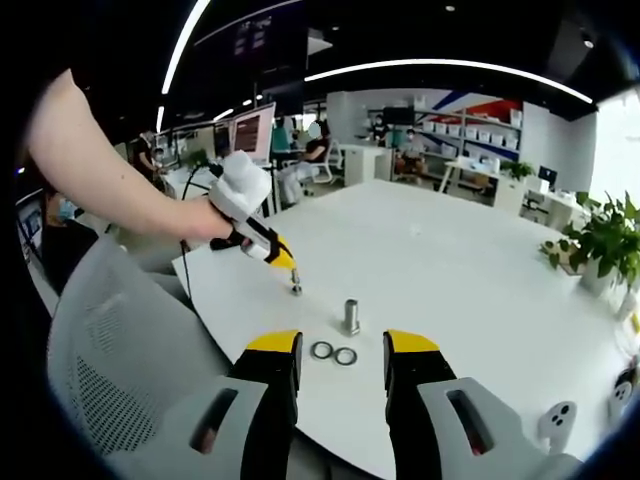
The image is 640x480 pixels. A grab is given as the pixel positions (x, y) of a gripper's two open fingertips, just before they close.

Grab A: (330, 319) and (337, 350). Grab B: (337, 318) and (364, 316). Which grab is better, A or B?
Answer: B

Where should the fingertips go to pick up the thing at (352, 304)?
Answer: [[344, 325], [360, 308]]

